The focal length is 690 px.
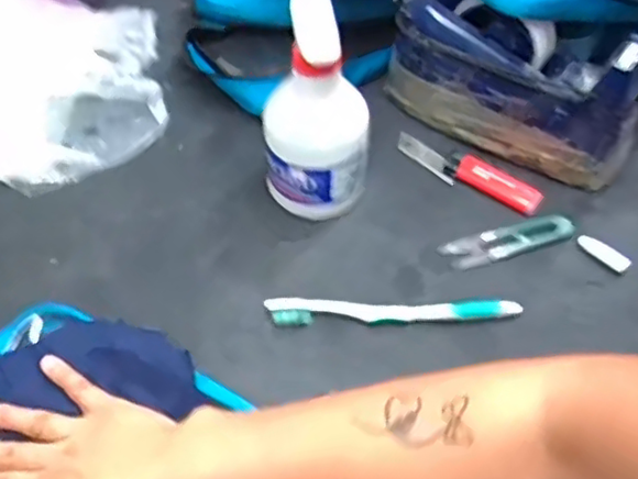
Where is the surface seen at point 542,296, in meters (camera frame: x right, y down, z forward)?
(0.164, 0.041, 0.520)

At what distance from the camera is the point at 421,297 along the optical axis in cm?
51.5

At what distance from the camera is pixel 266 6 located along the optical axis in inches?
24.87

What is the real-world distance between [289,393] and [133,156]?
0.261m

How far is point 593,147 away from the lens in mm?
551

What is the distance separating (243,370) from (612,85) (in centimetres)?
33.4

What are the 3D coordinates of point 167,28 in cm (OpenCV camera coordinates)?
(-15.9, -22.3, 70.7)

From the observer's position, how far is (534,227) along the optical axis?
1.801 ft

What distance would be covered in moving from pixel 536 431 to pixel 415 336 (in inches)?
6.98

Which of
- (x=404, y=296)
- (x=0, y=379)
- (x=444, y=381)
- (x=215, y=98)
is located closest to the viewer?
(x=444, y=381)

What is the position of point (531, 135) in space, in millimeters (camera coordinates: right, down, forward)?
(173, -85, 568)

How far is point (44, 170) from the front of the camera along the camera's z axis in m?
0.582

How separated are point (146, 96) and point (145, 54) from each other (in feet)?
0.239

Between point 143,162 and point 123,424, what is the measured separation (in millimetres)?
249

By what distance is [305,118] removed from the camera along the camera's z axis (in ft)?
1.595

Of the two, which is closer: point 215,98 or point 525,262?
point 525,262

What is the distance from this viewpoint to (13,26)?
60.6cm

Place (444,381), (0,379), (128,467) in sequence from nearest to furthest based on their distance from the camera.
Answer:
(444,381) → (128,467) → (0,379)

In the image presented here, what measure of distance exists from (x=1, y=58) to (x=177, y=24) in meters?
0.184

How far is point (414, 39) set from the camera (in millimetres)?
569

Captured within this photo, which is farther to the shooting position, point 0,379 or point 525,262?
point 525,262

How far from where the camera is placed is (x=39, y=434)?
0.440 meters

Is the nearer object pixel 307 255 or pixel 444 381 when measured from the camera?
pixel 444 381
